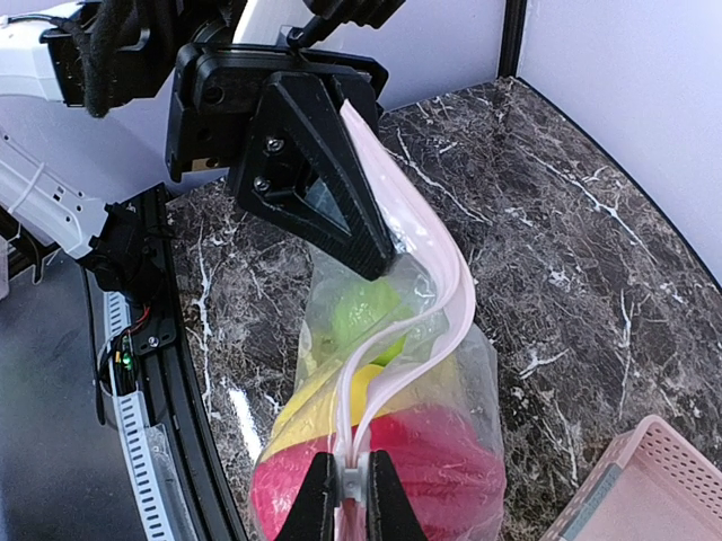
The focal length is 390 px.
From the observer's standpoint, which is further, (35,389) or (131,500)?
(35,389)

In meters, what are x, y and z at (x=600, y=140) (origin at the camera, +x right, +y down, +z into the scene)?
(0.441, -0.231, 0.556)

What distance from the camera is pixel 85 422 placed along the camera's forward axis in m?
0.41

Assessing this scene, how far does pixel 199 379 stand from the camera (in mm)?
429

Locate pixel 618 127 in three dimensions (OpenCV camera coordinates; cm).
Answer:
(44.7, -23.9, 50.7)

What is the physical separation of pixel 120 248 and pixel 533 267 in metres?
0.49

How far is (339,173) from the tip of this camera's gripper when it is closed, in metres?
0.09

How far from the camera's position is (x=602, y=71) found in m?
0.48

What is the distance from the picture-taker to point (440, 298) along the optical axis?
11.8cm

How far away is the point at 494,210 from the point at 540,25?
1.327 ft

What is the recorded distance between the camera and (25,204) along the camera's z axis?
29.2 centimetres

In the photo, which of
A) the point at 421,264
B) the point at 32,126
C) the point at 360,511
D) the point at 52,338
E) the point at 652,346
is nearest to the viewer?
the point at 360,511

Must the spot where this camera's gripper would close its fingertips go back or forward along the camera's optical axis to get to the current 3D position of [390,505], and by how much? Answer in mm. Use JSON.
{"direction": "back", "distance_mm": 27}

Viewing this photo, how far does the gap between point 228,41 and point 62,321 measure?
55.7 centimetres

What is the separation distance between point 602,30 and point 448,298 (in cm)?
62.6

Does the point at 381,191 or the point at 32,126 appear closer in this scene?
the point at 381,191

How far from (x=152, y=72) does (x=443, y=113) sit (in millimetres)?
539

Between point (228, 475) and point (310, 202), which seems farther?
point (228, 475)

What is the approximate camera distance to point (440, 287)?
12.0cm

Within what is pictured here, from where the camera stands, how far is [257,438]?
15.26 inches

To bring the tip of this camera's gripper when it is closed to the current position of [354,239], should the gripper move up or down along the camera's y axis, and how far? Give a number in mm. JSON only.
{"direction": "up", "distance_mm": 63}

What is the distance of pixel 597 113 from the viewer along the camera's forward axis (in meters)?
0.54

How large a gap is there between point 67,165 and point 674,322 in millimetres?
929

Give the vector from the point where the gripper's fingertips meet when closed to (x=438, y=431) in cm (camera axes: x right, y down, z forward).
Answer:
(2.9, 0.1, 2.4)

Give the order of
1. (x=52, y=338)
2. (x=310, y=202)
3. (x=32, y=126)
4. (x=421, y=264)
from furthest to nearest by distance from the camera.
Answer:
1. (x=52, y=338)
2. (x=32, y=126)
3. (x=310, y=202)
4. (x=421, y=264)

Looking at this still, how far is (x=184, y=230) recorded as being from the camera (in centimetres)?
55.1

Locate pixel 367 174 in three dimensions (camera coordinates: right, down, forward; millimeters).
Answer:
(6, -34, 133)
